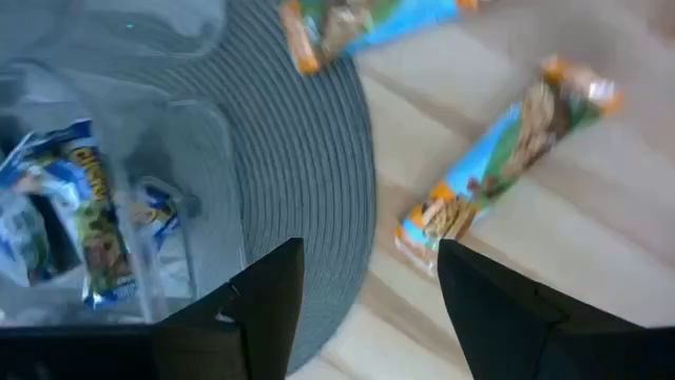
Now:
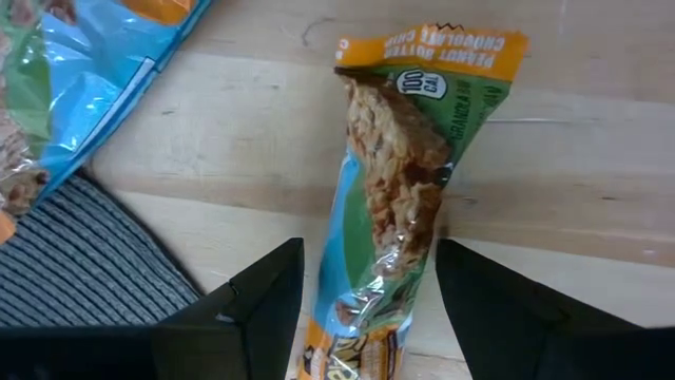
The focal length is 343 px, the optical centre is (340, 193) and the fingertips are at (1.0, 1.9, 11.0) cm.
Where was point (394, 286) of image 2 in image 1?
[504, 181]
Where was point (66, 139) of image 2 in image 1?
[374, 37]
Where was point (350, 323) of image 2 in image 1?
[471, 190]
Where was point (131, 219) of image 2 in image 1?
[360, 96]
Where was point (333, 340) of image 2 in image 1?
[456, 195]
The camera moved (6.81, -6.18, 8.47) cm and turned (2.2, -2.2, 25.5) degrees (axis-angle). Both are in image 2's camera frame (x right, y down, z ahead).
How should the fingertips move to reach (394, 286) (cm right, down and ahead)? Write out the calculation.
Same point in image 1: (504, 181)
Lens distortion: small
Without the rotation = (504, 181) rotated by (-2.2, 2.2, -25.5) degrees = (501, 120)
Shift in y = 120 - 286 = -166 px
Pixels from centre = 120 - 193 = -73 px
Depth = (focal length * move down - pixels from centre * move ahead) / shift = (343 * (-6.18) - (-73) * 8.47) / (-166) = (-2119.74 - (-618.31)) / (-166) = -1501.43 / (-166) = 9.0 cm
Right of the camera = (x - centre x) * depth / focal length = (394 - 340) * 9.0 / 343 = 1.4 cm
Down from the camera = (y - centre y) * depth / focal length = (286 - 193) * 9.0 / 343 = 2.4 cm
Offset = (right, down, depth) - fingertips = (1.4, 2.4, 9.0) - (1.0, 1.9, 11.0) = (0.4, 0.5, -2.0) cm
Between the fingers? yes
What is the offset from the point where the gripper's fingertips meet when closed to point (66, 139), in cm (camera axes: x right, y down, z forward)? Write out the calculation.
Same point in image 1: (374, 37)
Lens distortion: small
Without the rotation = (374, 37) rotated by (-2.2, 2.2, -25.5) degrees = (320, 50)
Shift in x = 320 - 66 = 254 px
Pixels from centre = 320 - 340 = -20 px
Depth = (focal length * move right - pixels from centre * move ahead) / shift = (343 * 6.81 - (-20) * 8.47) / 254 = (2335.83 - (-169.4)) / 254 = 2505.23 / 254 = 9.9 cm
Right of the camera = (x - centre x) * depth / focal length = (66 - 340) * 9.9 / 343 = -7.9 cm
Down from the camera = (y - centre y) * depth / focal length = (139 - 193) * 9.9 / 343 = -1.6 cm
Offset = (right, down, depth) - fingertips = (-7.9, -1.6, 9.9) - (1.0, 1.9, 11.0) = (-8.9, -3.5, -1.1) cm
Between the fingers? no
